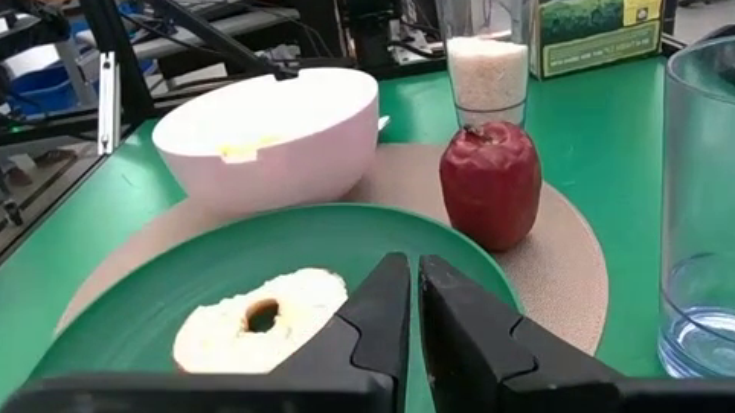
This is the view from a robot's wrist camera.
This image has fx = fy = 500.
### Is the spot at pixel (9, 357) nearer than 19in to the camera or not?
yes

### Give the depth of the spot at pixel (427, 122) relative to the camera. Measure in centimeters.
55.7cm

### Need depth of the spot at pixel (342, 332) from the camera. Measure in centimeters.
7.0cm

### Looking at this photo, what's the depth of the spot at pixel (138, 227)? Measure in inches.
18.0in

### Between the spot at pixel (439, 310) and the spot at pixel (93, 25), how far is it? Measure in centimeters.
75.5cm

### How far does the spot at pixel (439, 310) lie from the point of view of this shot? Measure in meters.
0.082m

